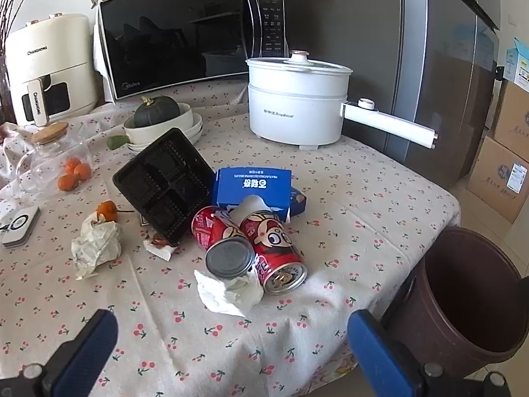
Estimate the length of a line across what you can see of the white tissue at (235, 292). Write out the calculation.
Actual size: about 6.6 cm
Edges: (199, 294), (263, 292)
Size in the image = sqrt((263 - 199)^2 + (294 - 292)^2) = 64 px
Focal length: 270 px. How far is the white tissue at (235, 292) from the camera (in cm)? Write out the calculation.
Depth = focal length * actual size / size in the image = 270 * 6.6 / 64 = 27.8 cm
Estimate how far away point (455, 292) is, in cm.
42.2
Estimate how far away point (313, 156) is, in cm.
51.9
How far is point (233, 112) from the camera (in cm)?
69.6
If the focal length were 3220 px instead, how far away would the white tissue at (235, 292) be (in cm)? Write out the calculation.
Depth = focal length * actual size / size in the image = 3220 * 6.6 / 64 = 332.1 cm
